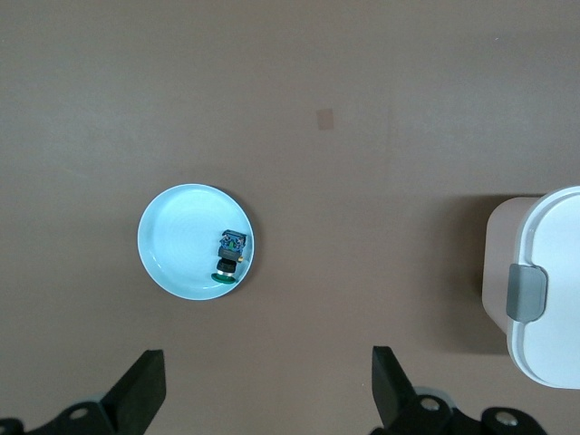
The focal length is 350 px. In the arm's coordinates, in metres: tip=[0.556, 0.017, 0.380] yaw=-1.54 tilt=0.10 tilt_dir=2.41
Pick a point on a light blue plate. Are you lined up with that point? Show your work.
Light blue plate: pixel (184, 222)
Where the gripper would land: (303, 221)
Error right in the image ≈ -0.188 m
Error up in the image ≈ 0.001 m
Image right, in the arm's axes = (cos(yaw), sin(yaw)) = (cos(-1.54), sin(-1.54)) = (0.031, -1.000)
Image up, in the arm's axes = (-sin(yaw), cos(yaw)) = (1.000, 0.031)
Move = error right * image right + error up * image up = -0.188 * (0.031, -1.000) + 0.001 * (1.000, 0.031) = (-0.005, 0.188) m
Goal = tip + move = (0.556, 0.017) + (-0.005, 0.188) = (0.551, 0.205) m
Distance to move = sqrt((-0.005)^2 + 0.188^2) = 0.188 m
Lined up (within 0.02 m)? 0.188 >= 0.02, so no
